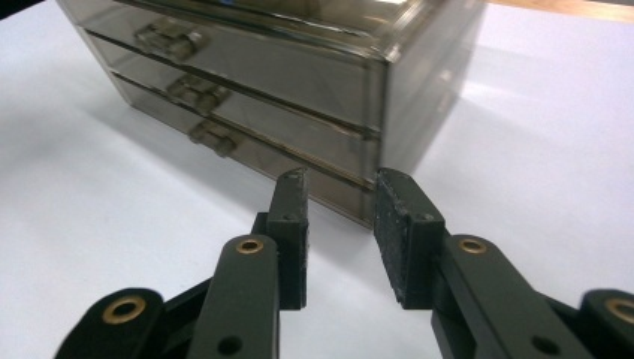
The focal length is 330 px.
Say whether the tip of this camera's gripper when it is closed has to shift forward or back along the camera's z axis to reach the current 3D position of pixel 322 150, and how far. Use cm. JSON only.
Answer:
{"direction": "forward", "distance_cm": 4.0}

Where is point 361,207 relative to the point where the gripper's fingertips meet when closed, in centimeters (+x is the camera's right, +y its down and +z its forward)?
(1.4, 0.8, 5.3)

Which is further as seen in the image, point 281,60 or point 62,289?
point 62,289

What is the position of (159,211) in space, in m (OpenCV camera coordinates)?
(-0.099, 0.020, 0.203)

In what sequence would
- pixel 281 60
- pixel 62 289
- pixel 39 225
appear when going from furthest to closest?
pixel 39 225
pixel 62 289
pixel 281 60

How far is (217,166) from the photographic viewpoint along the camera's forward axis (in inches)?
8.69

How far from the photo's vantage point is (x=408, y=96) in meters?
0.128

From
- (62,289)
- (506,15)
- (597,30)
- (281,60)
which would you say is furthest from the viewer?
(506,15)

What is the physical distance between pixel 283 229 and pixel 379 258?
0.104 meters

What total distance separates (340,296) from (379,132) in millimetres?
84

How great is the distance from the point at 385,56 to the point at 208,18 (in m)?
0.079

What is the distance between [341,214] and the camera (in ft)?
0.608

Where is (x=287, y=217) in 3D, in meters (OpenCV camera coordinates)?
(-0.007, 0.009, 0.078)

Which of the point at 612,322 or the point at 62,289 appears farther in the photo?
the point at 62,289

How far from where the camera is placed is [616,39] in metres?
0.258

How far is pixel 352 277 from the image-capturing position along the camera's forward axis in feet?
0.535

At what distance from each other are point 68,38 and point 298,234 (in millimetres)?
441

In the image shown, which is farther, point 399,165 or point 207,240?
point 207,240

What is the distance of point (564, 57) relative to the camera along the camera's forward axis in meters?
0.251

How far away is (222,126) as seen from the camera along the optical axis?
7.76 inches

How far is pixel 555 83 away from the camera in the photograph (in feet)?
0.771

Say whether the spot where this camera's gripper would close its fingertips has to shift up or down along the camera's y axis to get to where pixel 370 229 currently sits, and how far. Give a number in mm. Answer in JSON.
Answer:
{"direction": "down", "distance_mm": 21}

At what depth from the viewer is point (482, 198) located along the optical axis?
7.20 inches

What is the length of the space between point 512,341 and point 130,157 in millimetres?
254

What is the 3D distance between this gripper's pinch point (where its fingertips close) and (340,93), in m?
0.039

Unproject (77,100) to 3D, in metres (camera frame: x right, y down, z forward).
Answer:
(-0.216, -0.071, 0.291)

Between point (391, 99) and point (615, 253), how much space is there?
14.1 centimetres
